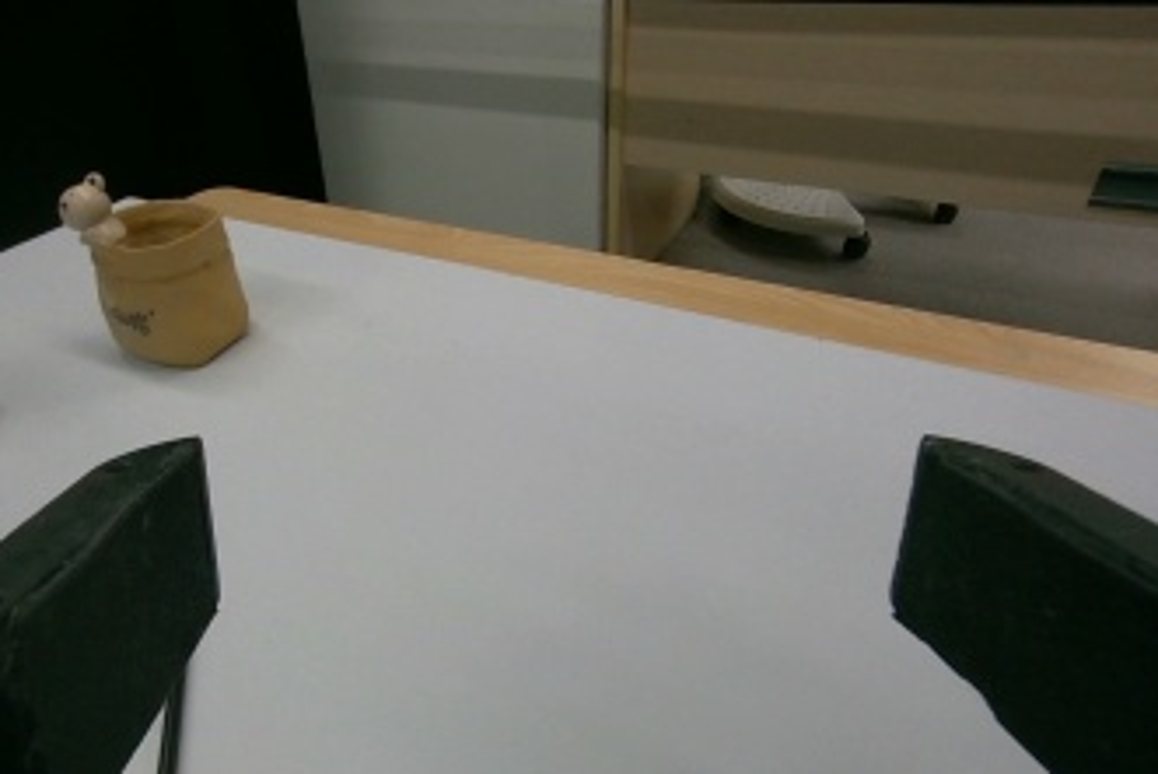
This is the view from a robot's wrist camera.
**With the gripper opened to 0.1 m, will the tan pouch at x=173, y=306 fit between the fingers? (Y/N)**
Y

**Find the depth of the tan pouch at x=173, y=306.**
Close to 42.1 cm.

